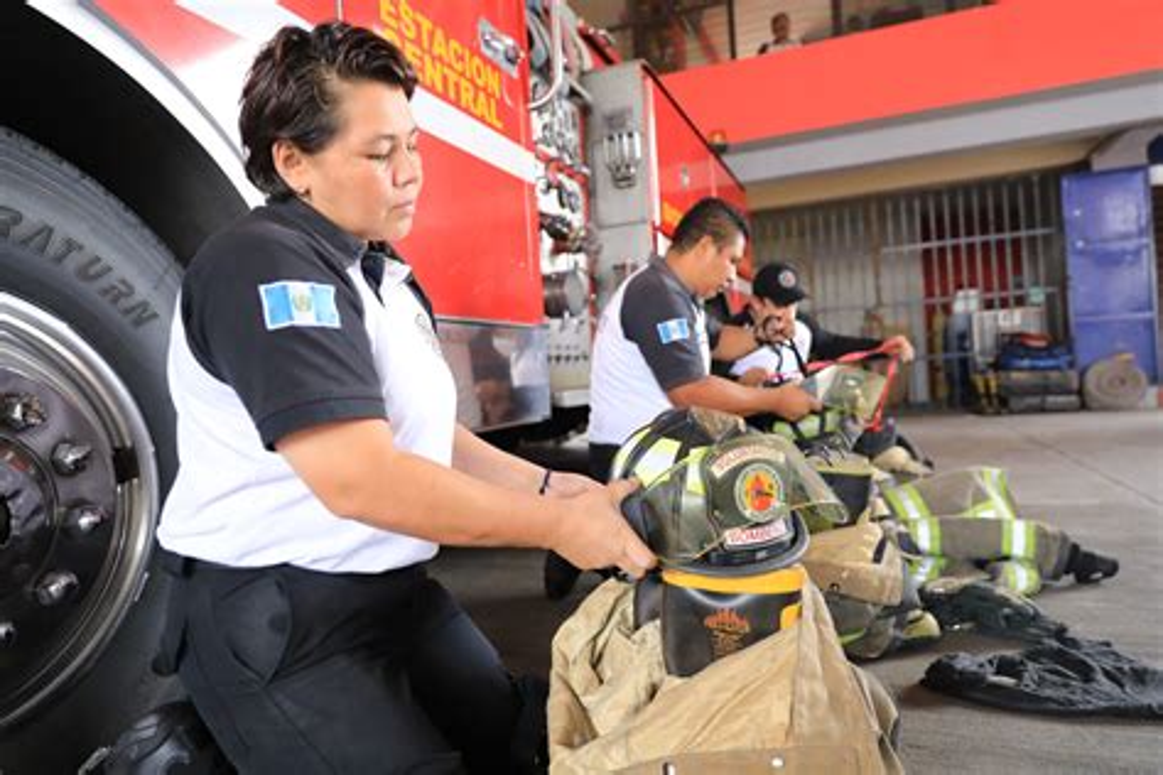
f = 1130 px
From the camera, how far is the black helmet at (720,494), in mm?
1608
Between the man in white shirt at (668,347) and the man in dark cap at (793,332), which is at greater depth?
man in dark cap
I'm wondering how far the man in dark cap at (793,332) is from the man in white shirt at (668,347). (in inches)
45.0
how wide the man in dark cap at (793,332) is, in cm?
39.2
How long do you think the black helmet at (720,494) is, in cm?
33.2
